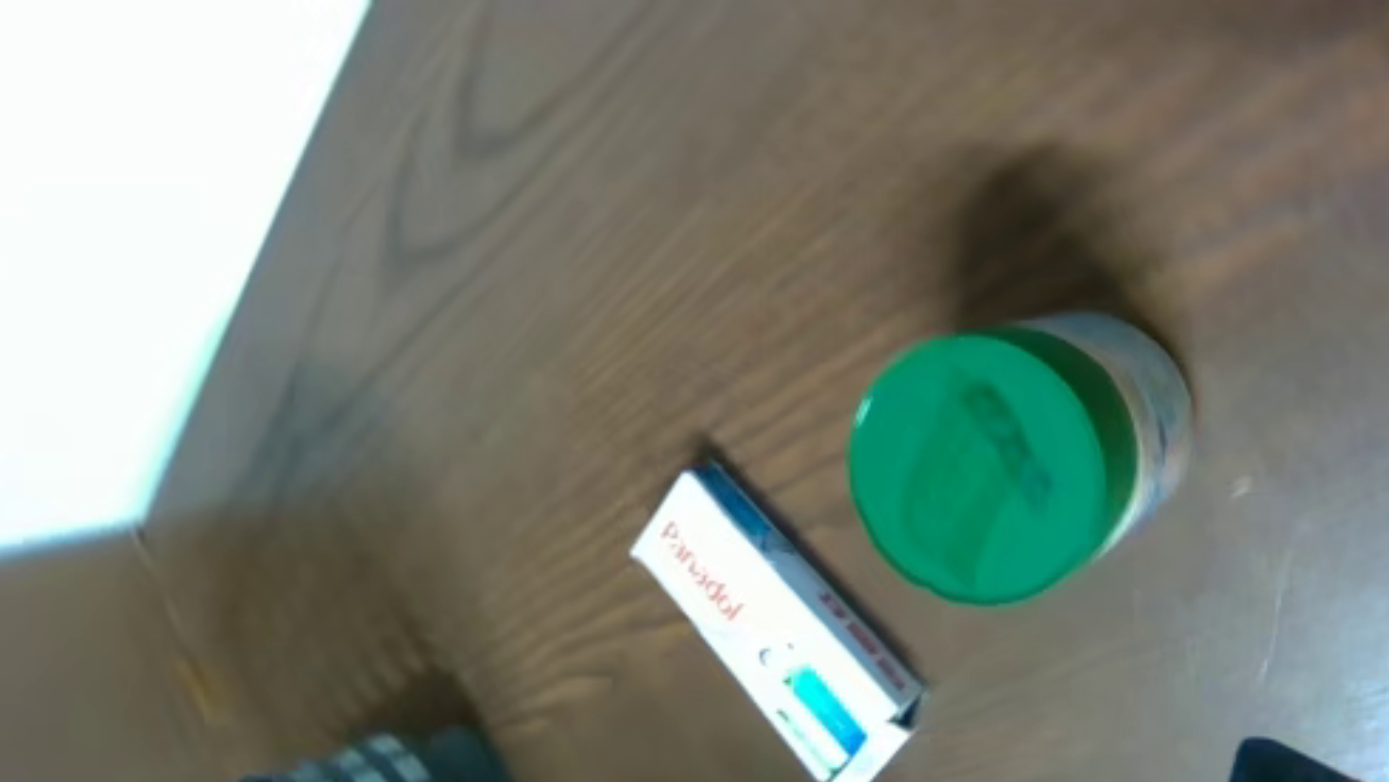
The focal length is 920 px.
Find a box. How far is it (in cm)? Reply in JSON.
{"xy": [834, 689], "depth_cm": 33.0}
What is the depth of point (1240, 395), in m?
0.25
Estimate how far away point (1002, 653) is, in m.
0.32
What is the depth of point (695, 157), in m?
0.35
